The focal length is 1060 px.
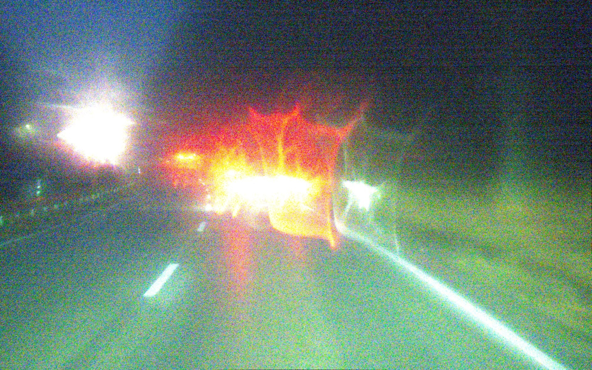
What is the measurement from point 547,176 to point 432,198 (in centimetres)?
590

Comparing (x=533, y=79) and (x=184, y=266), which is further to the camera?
(x=533, y=79)

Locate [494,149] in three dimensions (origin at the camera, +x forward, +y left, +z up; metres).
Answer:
(31.50, -5.98, 0.94)

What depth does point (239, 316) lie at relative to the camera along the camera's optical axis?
1104 centimetres

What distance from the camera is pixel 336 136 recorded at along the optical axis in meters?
62.8

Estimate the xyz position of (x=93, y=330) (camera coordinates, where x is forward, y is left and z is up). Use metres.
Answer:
(10.19, 1.93, -1.43)

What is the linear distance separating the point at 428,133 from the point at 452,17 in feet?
36.1

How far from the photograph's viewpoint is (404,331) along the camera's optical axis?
33.1 ft

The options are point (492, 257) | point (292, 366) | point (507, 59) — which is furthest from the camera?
point (507, 59)

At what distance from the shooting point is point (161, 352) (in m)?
8.75

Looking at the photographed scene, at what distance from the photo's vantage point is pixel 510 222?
22.7 metres

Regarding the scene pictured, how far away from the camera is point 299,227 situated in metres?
28.0

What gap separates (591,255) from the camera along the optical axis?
1547cm

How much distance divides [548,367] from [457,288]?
4364 mm

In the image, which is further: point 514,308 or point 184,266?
point 184,266

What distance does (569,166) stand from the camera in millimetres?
25752

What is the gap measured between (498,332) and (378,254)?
29.6 feet

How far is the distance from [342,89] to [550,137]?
124 ft

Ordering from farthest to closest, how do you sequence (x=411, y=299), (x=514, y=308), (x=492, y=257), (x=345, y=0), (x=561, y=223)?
(x=345, y=0) → (x=561, y=223) → (x=492, y=257) → (x=411, y=299) → (x=514, y=308)

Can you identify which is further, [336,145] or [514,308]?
[336,145]

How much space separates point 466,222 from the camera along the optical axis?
23.6m

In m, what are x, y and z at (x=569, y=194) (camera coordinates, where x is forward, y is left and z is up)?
(24.87, -6.49, -0.31)

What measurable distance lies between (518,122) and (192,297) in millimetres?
12897
